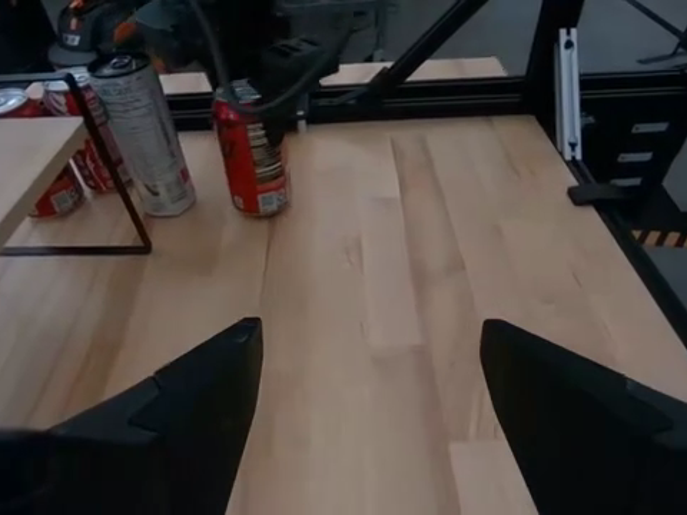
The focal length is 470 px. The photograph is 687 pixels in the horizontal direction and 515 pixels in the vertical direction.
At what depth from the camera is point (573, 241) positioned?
17.45 inches

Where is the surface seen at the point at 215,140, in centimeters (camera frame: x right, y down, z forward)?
(-16.5, -15.0, 59.4)

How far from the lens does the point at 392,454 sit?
306mm

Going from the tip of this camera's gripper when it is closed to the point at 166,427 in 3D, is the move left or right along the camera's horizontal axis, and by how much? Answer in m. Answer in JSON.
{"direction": "left", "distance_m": 0.031}

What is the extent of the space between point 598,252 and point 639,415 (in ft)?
1.370

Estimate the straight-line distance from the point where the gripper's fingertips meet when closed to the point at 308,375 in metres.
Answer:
0.252

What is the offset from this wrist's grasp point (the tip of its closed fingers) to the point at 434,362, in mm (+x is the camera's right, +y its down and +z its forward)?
(61, 60, 245)

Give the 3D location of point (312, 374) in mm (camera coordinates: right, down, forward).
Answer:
(-23, 88, 350)

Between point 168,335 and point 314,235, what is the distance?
166 millimetres

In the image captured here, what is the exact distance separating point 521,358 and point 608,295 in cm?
36.2

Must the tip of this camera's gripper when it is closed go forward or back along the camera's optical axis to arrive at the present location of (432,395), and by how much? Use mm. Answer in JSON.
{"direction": "forward", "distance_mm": 225}

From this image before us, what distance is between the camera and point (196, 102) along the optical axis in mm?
639

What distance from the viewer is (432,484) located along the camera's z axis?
0.291 m

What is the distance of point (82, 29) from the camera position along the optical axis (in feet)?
6.142

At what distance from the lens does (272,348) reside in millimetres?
368

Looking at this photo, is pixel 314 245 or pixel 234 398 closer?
pixel 234 398

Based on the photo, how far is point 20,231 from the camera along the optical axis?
18.84 inches

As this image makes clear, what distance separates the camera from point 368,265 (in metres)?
0.429

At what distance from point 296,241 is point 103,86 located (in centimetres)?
21.4

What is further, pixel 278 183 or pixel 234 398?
pixel 278 183

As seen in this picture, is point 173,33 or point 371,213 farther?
point 371,213

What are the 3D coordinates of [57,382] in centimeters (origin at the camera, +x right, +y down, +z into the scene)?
(-22.1, 9.7, 35.0)

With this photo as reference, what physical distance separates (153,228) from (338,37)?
267 millimetres

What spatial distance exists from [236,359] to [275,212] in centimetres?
41.2

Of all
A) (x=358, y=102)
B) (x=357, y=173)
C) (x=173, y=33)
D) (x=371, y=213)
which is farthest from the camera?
(x=358, y=102)

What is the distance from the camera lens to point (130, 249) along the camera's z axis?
17.75 inches

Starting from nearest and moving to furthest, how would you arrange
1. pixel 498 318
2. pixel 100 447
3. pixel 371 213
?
pixel 100 447, pixel 498 318, pixel 371 213
